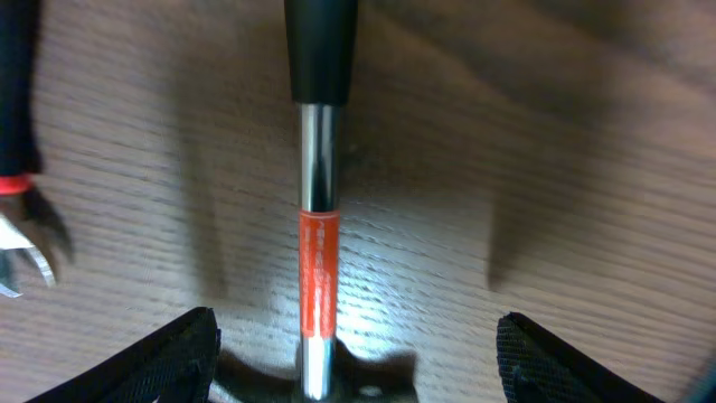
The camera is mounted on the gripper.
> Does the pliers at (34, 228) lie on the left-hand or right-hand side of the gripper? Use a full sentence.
In this image, the pliers at (34, 228) sits on the gripper's left.
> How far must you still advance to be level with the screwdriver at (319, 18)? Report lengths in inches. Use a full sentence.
The fingertips would come level with the screwdriver at (319, 18) after a forward move of 0.2 inches.
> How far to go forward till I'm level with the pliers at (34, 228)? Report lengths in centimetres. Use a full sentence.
For the fingertips to be even with the pliers at (34, 228), the arm must advance 0.8 centimetres.
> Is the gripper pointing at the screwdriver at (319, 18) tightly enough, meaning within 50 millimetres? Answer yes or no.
No
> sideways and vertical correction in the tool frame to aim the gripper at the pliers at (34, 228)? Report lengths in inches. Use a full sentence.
It's 3.2 inches left and 1.0 inches up in the gripper's frame.
